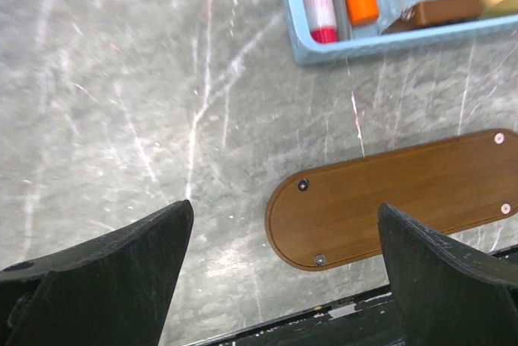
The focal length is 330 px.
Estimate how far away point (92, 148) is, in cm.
29.7
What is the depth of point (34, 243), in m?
0.293
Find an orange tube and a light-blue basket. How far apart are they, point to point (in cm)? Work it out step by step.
Orange tube: pixel (363, 9), depth ~ 30.7 cm
Light-blue basket: pixel (312, 53), depth ~ 27.1 cm
Offset across the image ~ 7.4 cm
Depth offset = 30.7 - 27.1 = 3.6 cm
Distance = sqrt(offset across the image**2 + depth offset**2) = sqrt(7.4**2 + 3.6**2) = 8.2 cm
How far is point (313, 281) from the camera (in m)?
0.349
